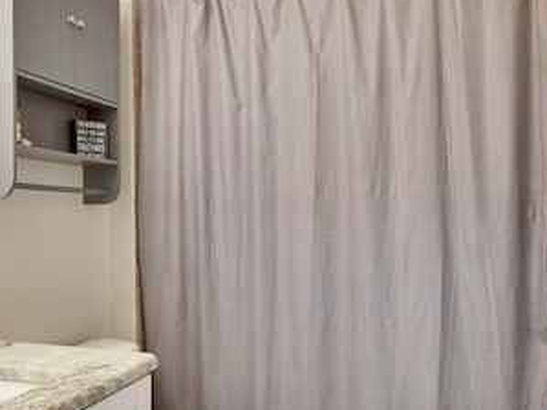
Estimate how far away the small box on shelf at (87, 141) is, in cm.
185.9
